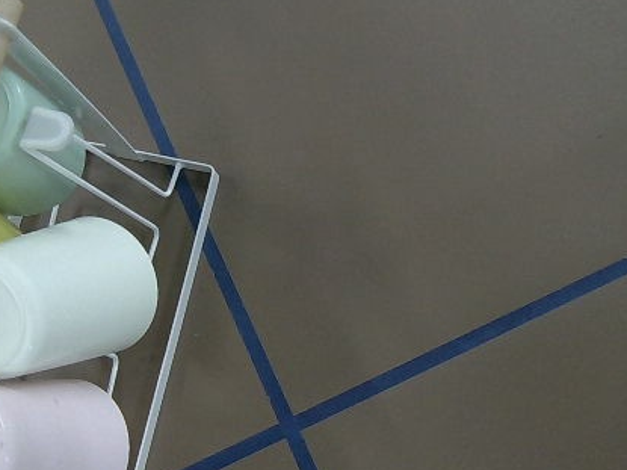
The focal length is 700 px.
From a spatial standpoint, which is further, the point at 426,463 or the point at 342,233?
the point at 342,233

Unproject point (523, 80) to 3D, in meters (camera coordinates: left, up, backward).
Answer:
(-0.139, 0.102, -0.470)

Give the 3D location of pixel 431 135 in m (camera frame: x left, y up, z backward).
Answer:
(-0.078, 0.066, -0.468)

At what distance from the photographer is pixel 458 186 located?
0.457m

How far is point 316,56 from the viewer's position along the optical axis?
19.35 inches

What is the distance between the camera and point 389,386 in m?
0.430

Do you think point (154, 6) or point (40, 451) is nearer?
point (40, 451)

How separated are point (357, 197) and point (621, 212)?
16.6 cm

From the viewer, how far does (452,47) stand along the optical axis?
482 mm

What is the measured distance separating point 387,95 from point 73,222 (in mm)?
226

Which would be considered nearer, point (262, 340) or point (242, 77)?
point (262, 340)

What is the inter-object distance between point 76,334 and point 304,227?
0.181 m

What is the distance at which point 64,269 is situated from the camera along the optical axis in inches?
12.65

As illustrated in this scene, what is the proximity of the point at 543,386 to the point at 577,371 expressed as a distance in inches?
0.90

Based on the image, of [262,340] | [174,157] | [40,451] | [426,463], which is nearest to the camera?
[40,451]

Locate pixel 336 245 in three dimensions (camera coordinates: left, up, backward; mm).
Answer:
(-15, -7, -456)

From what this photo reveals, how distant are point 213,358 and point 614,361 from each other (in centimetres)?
24.7

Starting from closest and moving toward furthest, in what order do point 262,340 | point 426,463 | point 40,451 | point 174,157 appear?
1. point 40,451
2. point 426,463
3. point 262,340
4. point 174,157

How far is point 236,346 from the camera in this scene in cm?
44.7

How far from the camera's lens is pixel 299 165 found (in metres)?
0.473

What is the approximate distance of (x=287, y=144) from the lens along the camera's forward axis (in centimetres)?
47.8

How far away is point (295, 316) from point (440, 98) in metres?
0.174

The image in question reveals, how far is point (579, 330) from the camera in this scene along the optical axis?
1.397 feet
